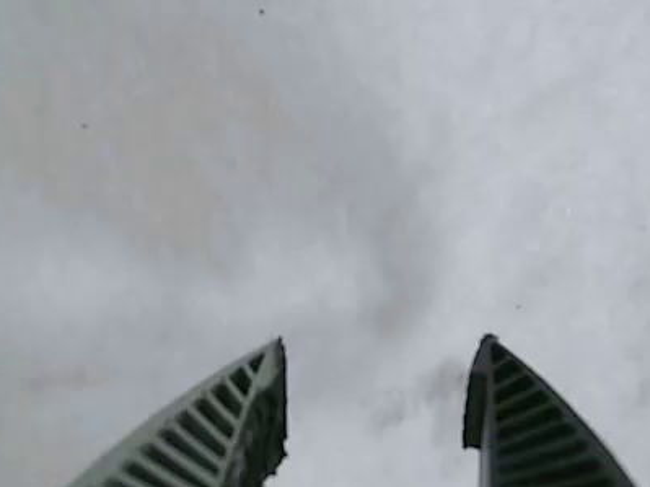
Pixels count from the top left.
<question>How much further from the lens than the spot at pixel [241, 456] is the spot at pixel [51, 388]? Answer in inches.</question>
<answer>approximately 1.7 inches</answer>
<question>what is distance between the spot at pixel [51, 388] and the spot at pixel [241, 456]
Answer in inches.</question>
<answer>approximately 2.3 inches</answer>
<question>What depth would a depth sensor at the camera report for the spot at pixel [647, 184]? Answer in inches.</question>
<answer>approximately 5.2 inches</answer>
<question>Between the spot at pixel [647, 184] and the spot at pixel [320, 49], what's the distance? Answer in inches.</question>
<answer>approximately 2.5 inches</answer>
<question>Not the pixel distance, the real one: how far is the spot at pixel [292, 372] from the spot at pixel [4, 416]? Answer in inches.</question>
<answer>approximately 2.2 inches</answer>
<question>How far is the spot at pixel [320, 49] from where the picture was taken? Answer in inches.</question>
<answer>approximately 5.0 inches</answer>
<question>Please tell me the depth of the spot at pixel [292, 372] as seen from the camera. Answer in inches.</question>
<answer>approximately 5.5 inches</answer>
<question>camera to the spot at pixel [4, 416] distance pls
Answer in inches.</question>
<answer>approximately 5.6 inches</answer>
